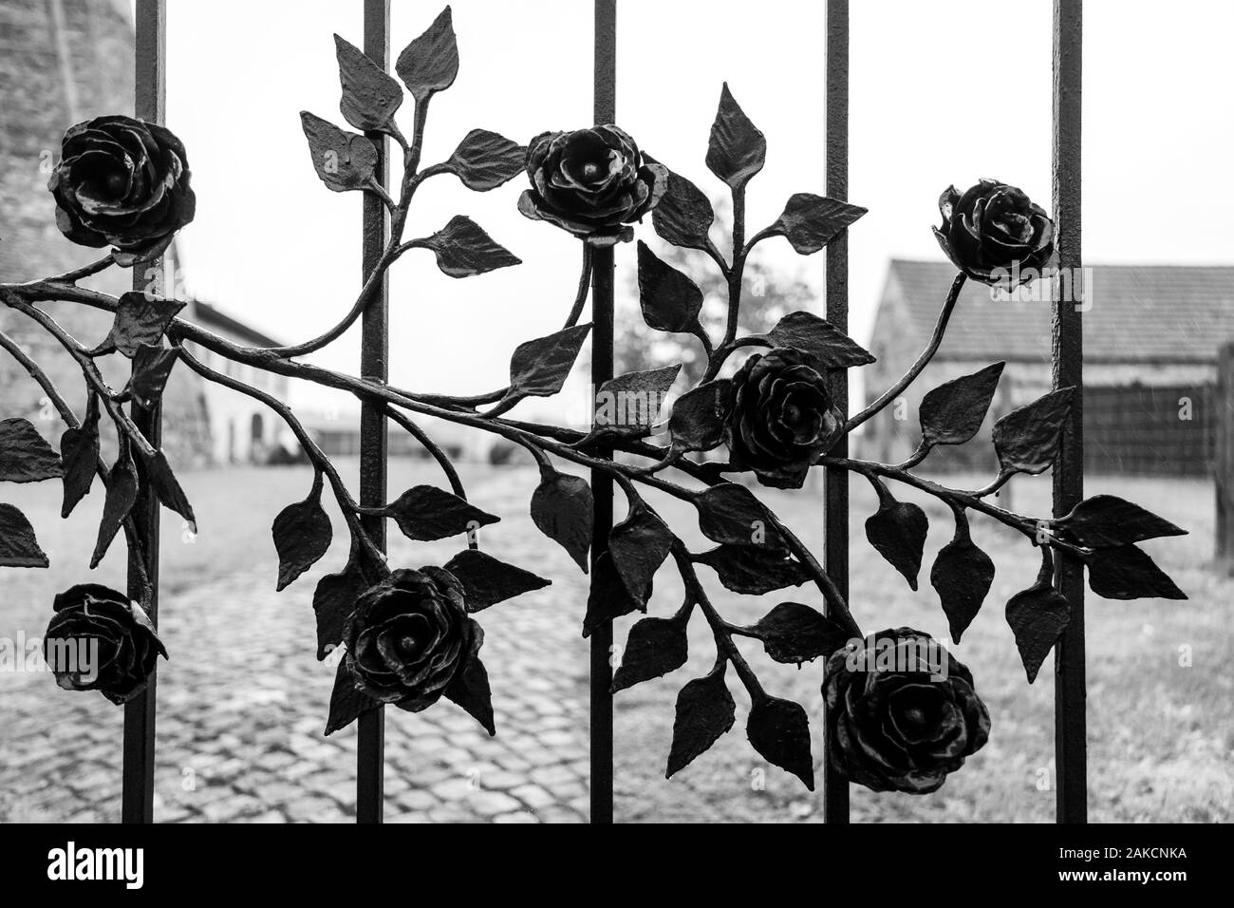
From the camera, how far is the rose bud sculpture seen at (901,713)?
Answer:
The rose bud sculpture seen at (901,713) sits about 52.2 cm away.
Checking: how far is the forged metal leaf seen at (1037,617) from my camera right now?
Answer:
Approximately 57.1 cm.
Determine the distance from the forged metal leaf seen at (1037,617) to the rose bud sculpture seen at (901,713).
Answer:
11.1 cm or so.
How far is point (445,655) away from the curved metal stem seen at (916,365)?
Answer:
30.0 cm or so.
